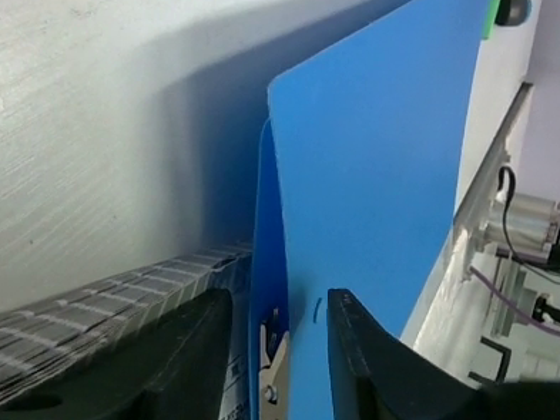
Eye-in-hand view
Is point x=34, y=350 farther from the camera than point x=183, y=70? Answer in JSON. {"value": false}
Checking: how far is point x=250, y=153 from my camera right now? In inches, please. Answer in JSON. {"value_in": 6}
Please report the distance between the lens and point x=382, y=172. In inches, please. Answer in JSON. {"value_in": 9}
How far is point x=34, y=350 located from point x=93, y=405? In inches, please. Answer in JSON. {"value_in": 1}
